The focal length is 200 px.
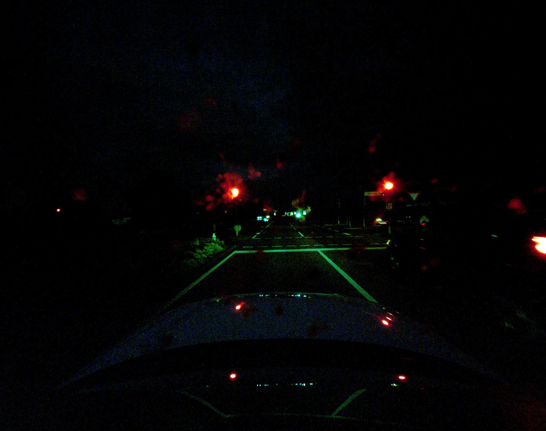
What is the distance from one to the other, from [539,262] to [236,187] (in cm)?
1421

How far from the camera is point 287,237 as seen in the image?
14.2m

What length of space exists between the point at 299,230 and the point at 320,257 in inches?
492

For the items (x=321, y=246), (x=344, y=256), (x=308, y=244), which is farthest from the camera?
(x=308, y=244)

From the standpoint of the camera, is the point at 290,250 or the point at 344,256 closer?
the point at 344,256

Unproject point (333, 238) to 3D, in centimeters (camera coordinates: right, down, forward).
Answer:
(354, 150, 1280)

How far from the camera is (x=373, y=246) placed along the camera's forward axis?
9.38 meters

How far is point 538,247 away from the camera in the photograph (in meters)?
2.40

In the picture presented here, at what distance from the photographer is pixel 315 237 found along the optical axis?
44.4ft

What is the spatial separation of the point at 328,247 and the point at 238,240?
5.95 m

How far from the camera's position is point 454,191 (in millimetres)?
13037

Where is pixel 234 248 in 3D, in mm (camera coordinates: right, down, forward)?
(-1946, 1574, 9494)

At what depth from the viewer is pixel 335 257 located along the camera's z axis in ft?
23.0

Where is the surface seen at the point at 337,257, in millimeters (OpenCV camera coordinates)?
(2075, 1459, 7032)

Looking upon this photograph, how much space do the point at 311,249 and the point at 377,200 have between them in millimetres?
8300

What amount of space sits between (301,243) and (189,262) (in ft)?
21.3

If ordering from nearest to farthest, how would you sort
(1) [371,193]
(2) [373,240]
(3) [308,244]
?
1. (3) [308,244]
2. (2) [373,240]
3. (1) [371,193]

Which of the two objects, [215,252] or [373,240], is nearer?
[215,252]

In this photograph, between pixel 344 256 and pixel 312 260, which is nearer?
pixel 312 260

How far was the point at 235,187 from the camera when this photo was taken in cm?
1492

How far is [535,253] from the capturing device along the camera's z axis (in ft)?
7.72

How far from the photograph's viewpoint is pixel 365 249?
8645 millimetres

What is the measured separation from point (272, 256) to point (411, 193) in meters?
12.1
